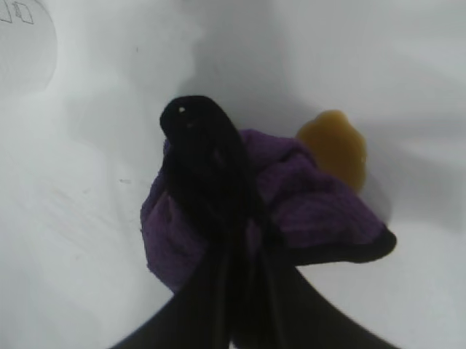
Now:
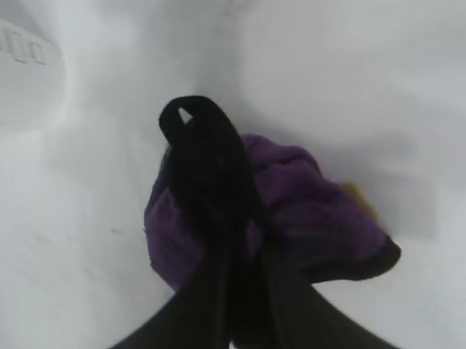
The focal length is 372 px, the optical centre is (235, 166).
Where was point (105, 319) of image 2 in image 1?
[122, 262]
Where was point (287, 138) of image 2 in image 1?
[275, 74]
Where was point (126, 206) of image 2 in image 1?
[130, 157]
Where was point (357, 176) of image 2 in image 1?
[346, 105]
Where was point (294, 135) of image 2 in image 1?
[281, 70]
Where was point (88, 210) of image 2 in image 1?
[97, 163]
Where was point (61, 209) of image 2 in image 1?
[74, 165]
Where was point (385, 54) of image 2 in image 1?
out of view
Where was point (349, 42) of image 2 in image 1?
out of view
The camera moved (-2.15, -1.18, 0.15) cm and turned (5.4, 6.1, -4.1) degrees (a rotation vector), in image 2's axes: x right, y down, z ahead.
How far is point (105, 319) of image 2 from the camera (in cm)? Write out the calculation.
In image 1: (122, 262)
Lens distortion: small
Corrected for the turn = (122, 262) rotated by (-5.4, -6.1, 4.1) degrees = (65, 295)
Parallax in x = 65 - 105 = -40 px
Pixels from centre = 65 - 235 = -170 px
Depth = (focal length * move right - pixels from centre * move ahead) / parallax = (372 * (-2.15) - (-170) * 0.15) / (-40) = (-799.8 - (-25.5)) / (-40) = -774.3 / (-40) = 19.4 cm
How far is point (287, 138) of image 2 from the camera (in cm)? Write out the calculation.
In image 1: (275, 74)
Lens distortion: small
Corrected for the turn = (275, 74) rotated by (-5.4, -6.1, 4.1) degrees = (240, 113)
Parallax in x = 240 - 287 = -47 px
Pixels from centre = 240 - 235 = 5 px
Depth = (focal length * move right - pixels from centre * move ahead) / parallax = (372 * (-2.15) - 5 * 0.15) / (-47) = (-799.8 - 0.75) / (-47) = -800.55 / (-47) = 17.0 cm
